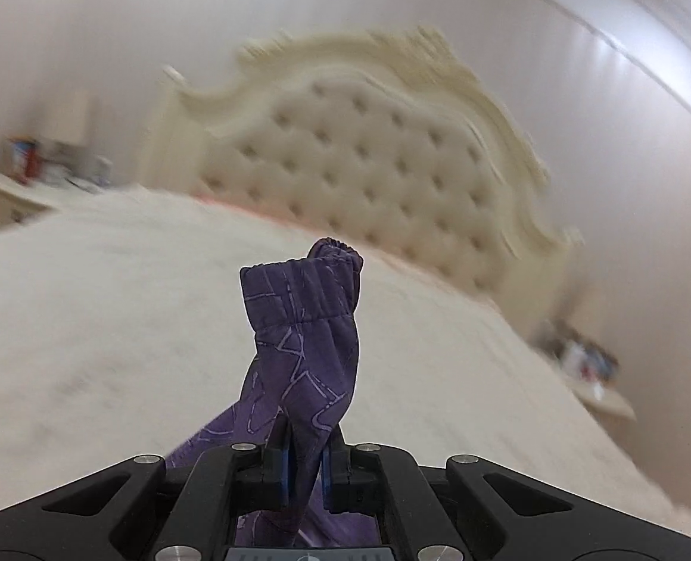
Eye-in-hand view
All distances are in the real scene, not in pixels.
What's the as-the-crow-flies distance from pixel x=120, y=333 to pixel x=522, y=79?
5.1 feet.
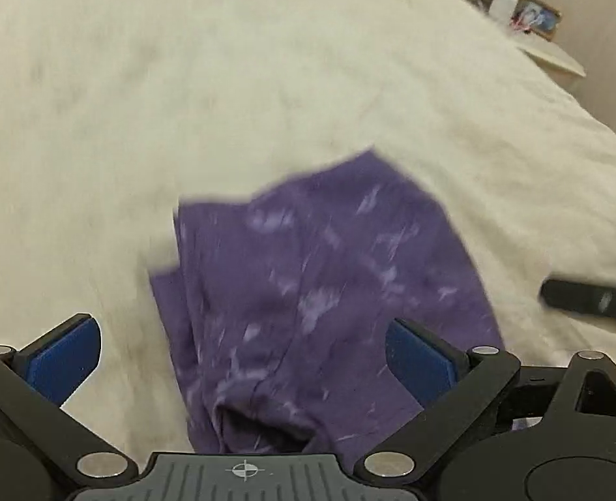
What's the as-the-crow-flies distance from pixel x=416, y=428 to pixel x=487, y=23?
4.1 feet.
